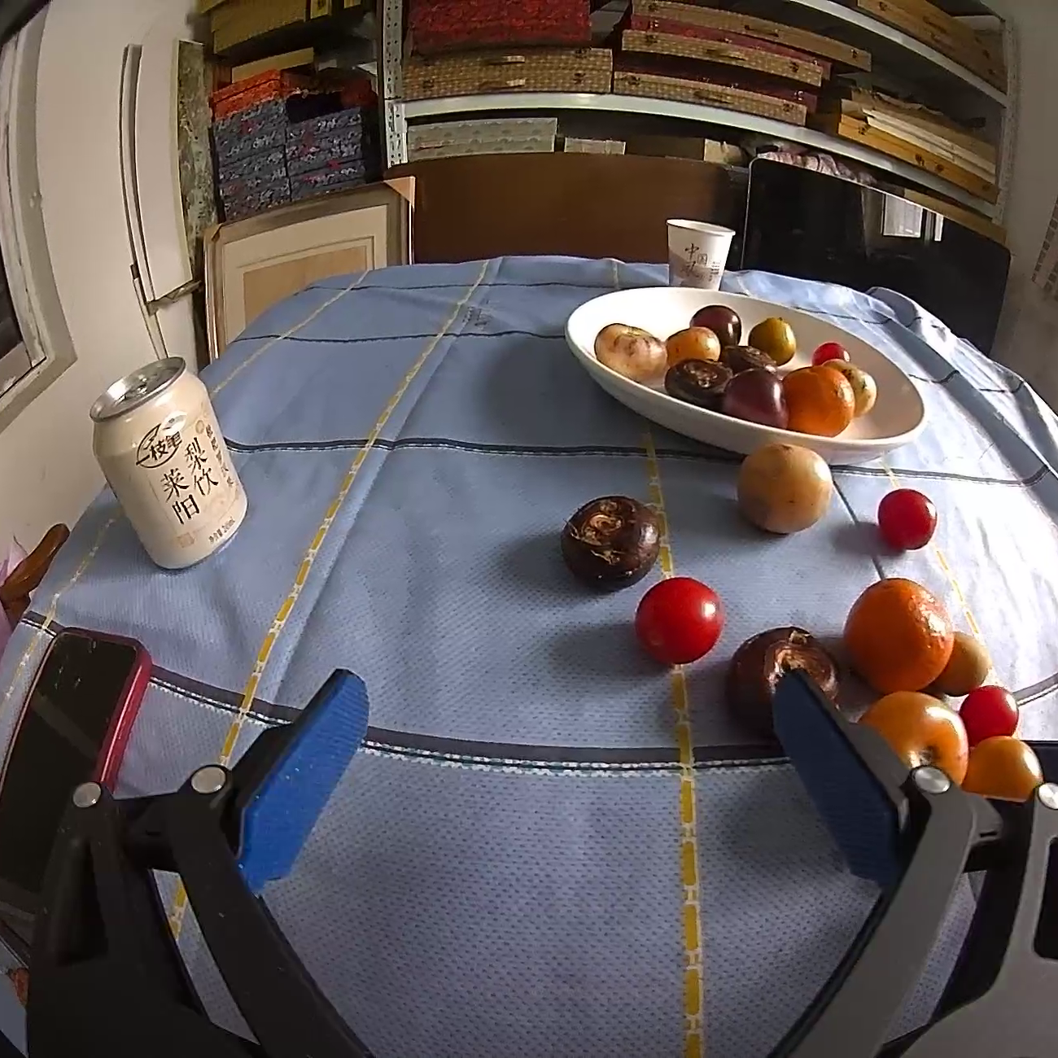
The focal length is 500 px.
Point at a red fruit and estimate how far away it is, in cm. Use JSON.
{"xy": [679, 615], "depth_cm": 16.2}
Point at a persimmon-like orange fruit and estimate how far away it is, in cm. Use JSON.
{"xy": [895, 630], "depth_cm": 14.5}
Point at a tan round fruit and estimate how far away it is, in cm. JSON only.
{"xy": [782, 487], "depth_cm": 20.3}
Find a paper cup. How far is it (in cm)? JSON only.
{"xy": [697, 247], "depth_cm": 43.5}
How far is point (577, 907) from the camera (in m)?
0.112
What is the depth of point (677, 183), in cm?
104.3
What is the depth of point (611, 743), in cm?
15.2
